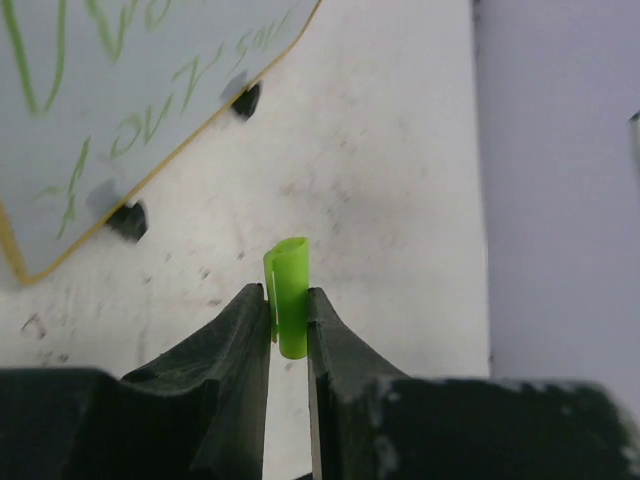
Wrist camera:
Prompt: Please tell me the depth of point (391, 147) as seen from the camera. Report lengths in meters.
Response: ~0.527 m

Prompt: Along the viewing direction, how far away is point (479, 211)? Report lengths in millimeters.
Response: ~704 mm

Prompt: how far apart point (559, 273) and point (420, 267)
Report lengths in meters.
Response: ~0.292 m

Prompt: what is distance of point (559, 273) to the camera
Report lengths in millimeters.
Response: ~698 mm

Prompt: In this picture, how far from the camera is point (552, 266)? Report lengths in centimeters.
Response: ~70.6 cm

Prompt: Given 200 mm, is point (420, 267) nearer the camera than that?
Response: no

